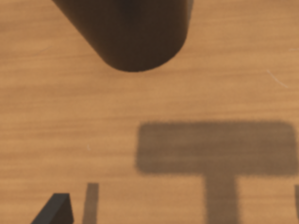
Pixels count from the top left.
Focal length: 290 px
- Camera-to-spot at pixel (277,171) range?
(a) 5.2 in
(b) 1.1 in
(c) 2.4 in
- (a) 5.2 in
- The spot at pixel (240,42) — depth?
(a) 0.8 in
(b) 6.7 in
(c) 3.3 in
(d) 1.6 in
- (b) 6.7 in
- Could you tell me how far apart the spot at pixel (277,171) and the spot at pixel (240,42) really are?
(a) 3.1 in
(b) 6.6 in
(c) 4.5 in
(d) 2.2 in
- (a) 3.1 in
